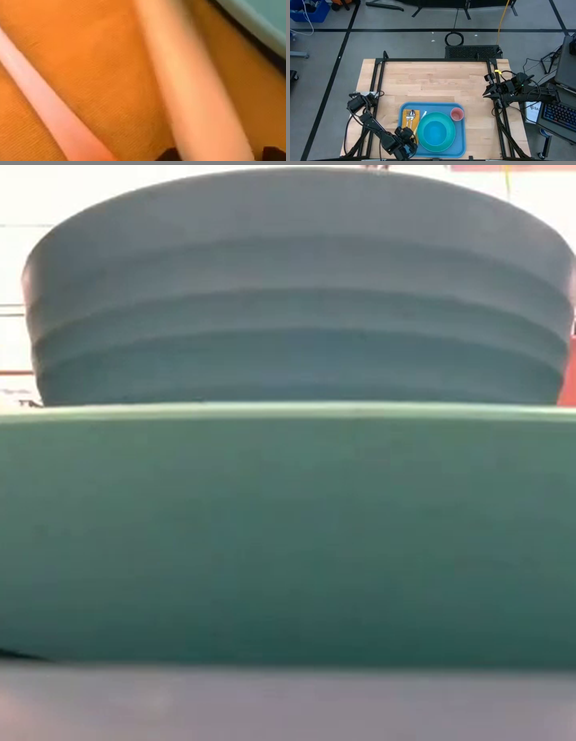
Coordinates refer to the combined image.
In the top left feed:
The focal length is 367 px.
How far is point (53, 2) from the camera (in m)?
0.114
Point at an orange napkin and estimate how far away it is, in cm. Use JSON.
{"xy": [35, 35], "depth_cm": 11.1}
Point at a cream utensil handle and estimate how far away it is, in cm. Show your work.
Position in the image: (188, 103)
Edge pixels: (166, 110), (227, 93)
Apparent span = √((227 - 166)² + (110 - 93)²) = 63 px
Real span ≈ 1.8 cm
Distance from the camera = focal length · real span / apparent span = 367 · 1.8 / 63 = 10.5 cm
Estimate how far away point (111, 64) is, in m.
0.112
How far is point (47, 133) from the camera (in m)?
0.107
